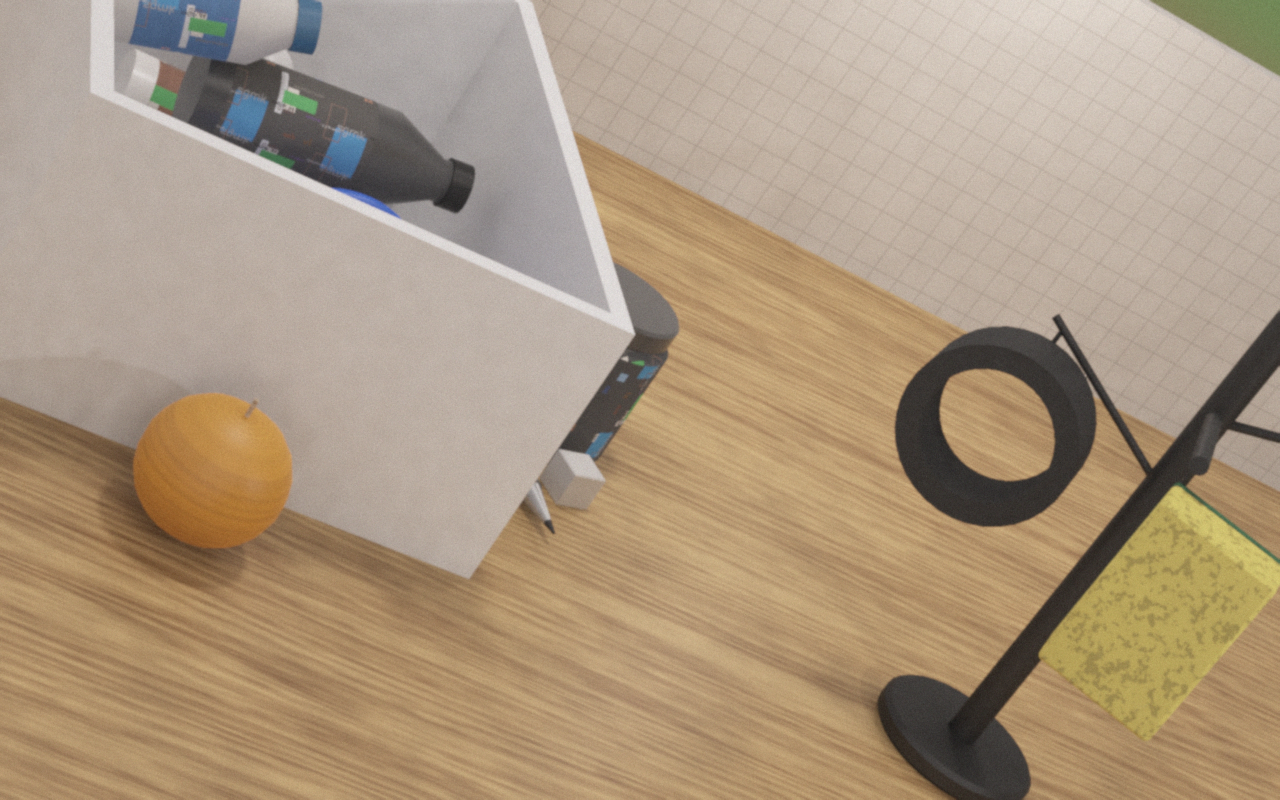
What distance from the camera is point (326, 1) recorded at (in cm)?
164.6

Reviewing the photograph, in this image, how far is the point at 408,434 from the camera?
1364 millimetres

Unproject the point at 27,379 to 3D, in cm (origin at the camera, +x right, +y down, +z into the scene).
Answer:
(-30.1, -1.0, 130.9)

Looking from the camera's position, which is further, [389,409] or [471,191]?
[471,191]

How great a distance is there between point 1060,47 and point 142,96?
2.585 feet

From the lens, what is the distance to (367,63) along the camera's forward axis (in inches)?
65.89

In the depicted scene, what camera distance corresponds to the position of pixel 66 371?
131.0 cm

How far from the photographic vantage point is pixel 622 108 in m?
2.044

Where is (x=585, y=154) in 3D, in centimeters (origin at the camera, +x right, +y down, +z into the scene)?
(-4.1, -18.6, 202.3)

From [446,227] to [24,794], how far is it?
616mm

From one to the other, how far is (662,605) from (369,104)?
330 mm

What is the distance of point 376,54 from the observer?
65.80 inches

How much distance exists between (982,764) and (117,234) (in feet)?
1.965

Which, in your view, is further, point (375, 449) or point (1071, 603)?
point (1071, 603)

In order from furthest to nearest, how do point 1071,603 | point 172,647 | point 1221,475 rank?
1. point 1221,475
2. point 1071,603
3. point 172,647

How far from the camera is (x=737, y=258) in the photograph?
79.71 inches

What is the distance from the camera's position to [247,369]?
1.327 meters
